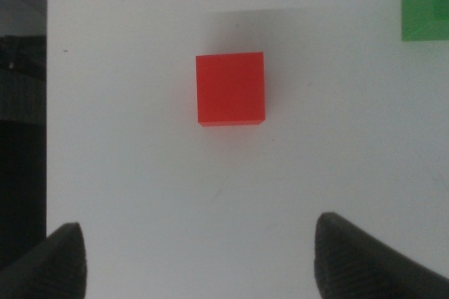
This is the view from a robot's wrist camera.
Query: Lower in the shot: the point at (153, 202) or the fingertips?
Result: the fingertips
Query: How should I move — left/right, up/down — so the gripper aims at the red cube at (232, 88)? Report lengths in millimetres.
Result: right: 26 millimeters; up: 15 millimeters
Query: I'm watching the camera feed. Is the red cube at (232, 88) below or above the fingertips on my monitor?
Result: above
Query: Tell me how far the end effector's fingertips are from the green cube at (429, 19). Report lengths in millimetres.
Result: 258 millimeters
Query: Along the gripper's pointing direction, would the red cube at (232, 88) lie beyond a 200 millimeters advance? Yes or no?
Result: no
